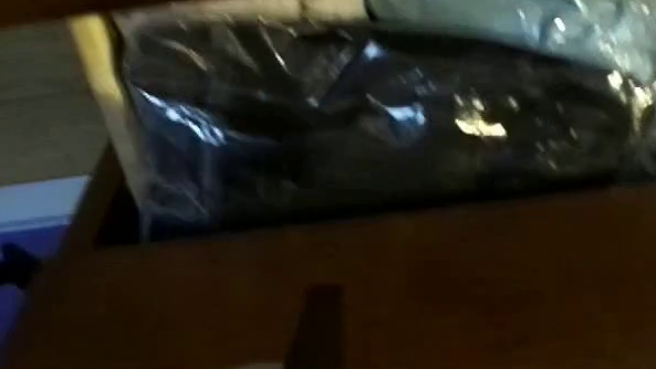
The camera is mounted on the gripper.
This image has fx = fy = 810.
(1) Which of point (50, 103) and point (308, 322) is at the greater distance from the camera?
Solution: point (50, 103)
(2) Please tell me the depth of point (17, 66) as seen from the camera. I need it in centimetres.
Solution: 115.3
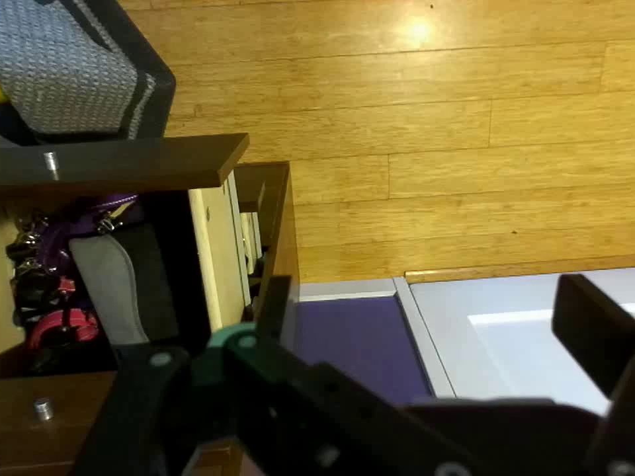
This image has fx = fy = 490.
(3) Which of point (460, 259) and point (343, 358) is at the greater distance from the camera?
Solution: point (460, 259)
(4) Please tell me the depth of point (30, 110) as seen from the camera. I need it in centimetres.
Solution: 116.5
